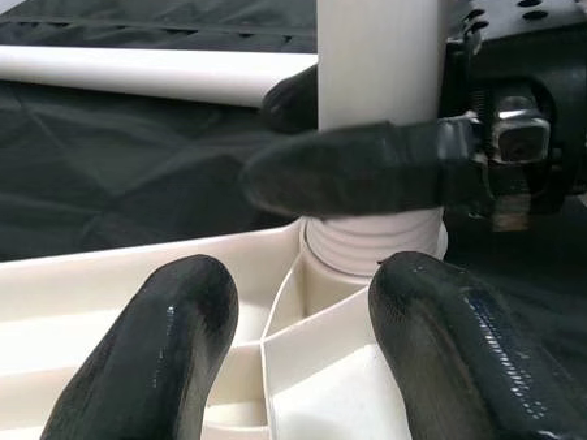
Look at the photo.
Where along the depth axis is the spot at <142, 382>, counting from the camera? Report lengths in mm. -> The depth is 59 millimeters.
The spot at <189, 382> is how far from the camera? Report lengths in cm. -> Somewhere near 6.5 centimeters.
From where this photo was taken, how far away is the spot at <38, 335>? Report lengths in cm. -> The spot at <38, 335> sits about 19.1 centimeters away.
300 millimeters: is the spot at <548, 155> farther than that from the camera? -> no
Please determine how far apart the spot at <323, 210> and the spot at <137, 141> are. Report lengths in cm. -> 19.7 centimeters
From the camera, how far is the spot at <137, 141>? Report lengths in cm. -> It's roughly 31.4 centimeters from the lens.
